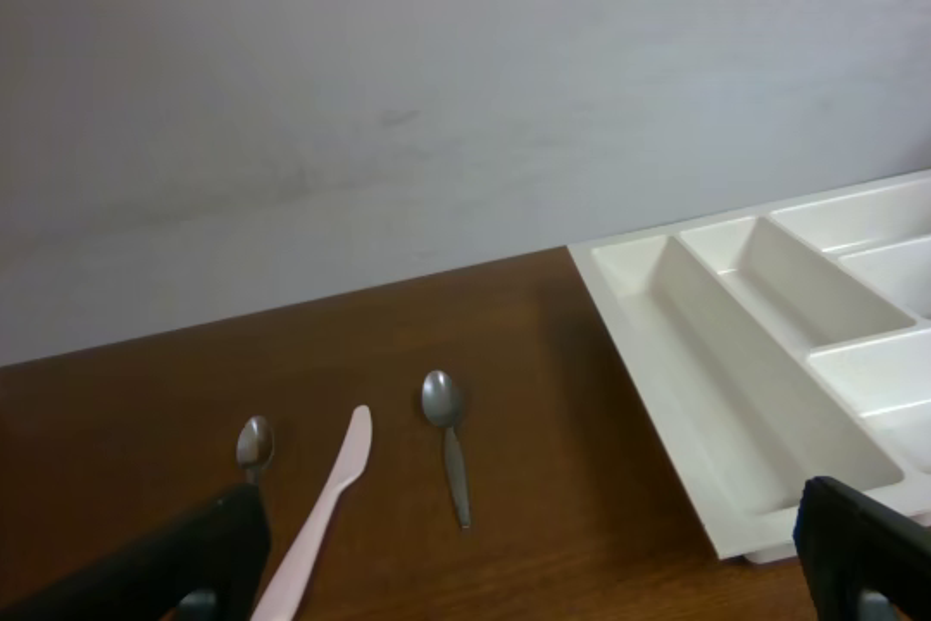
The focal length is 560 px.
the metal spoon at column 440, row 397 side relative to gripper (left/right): left
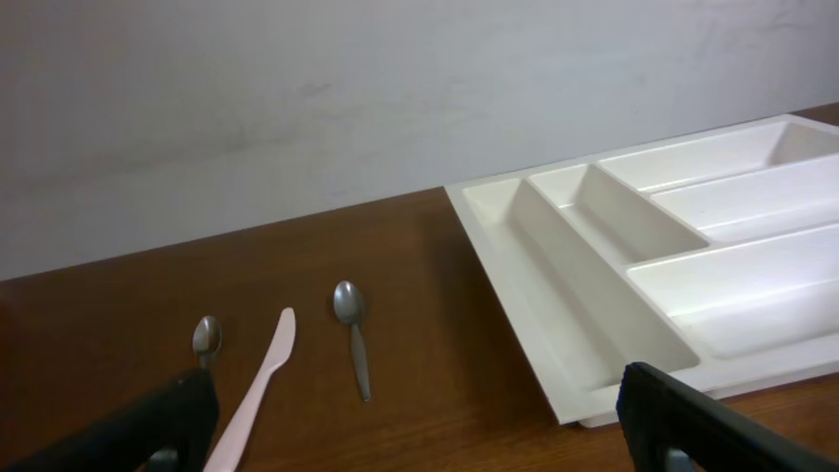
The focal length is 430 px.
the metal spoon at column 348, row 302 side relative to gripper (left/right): left
